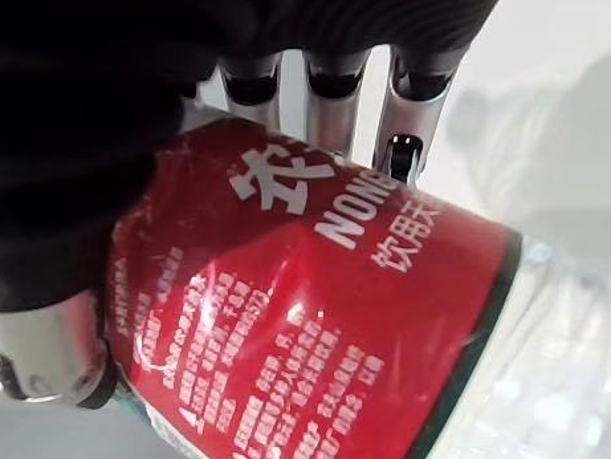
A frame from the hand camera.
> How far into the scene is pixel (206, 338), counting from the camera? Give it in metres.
Maybe 0.067 metres.
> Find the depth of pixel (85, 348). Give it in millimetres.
Close to 68 millimetres.
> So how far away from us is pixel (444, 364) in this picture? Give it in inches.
I'd say 2.4 inches.
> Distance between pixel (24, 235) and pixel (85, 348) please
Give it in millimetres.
Roughly 31 millimetres.
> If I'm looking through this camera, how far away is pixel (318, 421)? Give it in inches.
Depth: 2.5 inches.
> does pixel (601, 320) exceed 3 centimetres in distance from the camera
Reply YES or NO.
YES
